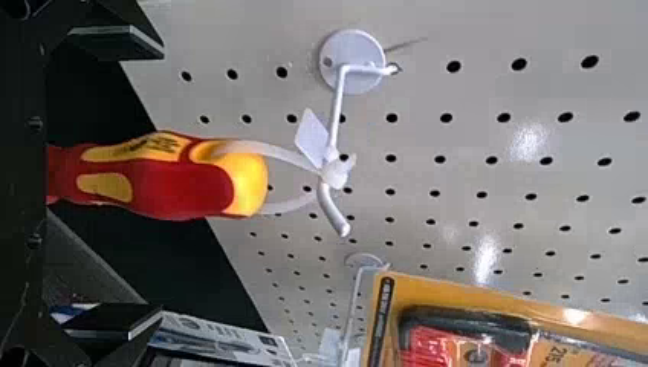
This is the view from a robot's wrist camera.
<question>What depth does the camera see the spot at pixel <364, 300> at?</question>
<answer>346 millimetres</answer>
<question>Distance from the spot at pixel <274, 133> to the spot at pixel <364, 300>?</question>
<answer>221 millimetres</answer>
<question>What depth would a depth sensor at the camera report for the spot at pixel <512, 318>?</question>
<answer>186 millimetres</answer>
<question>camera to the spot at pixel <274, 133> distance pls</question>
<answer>206 millimetres</answer>
